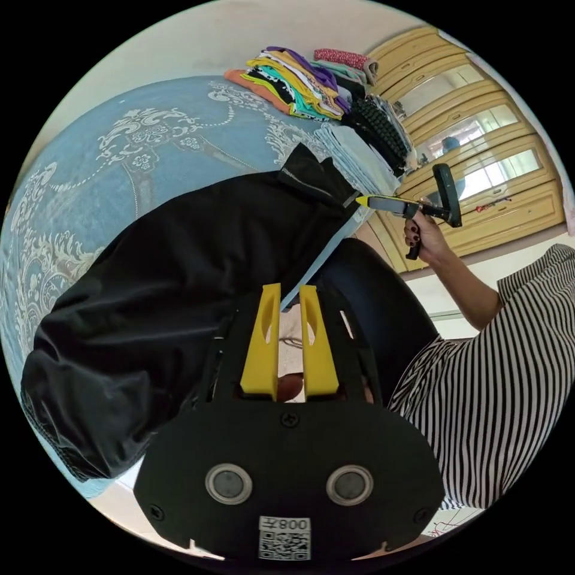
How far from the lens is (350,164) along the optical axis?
479 mm

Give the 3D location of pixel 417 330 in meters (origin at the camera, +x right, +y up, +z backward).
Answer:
(0.268, -0.081, -0.291)

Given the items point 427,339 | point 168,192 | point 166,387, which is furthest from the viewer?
point 427,339

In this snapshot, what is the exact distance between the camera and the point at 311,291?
11.4cm

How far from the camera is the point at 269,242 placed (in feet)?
0.926

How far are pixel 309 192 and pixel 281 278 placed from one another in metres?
0.235

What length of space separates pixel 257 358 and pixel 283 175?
0.400 metres

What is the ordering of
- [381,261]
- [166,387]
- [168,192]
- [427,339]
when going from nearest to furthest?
[166,387]
[168,192]
[427,339]
[381,261]

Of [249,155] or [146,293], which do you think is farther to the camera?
[249,155]

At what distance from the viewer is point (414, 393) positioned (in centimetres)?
21.6

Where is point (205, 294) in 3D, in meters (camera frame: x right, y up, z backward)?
(-0.119, -0.004, -0.220)

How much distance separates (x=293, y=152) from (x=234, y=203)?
11.34 inches

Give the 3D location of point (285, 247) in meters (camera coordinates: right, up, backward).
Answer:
(-0.008, 0.080, -0.297)

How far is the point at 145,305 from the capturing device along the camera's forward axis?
0.177m

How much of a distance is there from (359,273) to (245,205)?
0.924 ft

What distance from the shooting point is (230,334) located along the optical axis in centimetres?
8.3

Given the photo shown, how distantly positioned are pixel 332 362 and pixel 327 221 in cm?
36.0

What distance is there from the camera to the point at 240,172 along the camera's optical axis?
11.42 inches

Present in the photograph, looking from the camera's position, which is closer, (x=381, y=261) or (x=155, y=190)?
(x=155, y=190)

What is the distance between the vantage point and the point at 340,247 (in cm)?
39.9

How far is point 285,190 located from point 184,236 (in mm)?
232

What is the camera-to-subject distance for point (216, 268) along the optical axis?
0.763 ft

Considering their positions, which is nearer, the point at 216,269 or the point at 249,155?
the point at 216,269
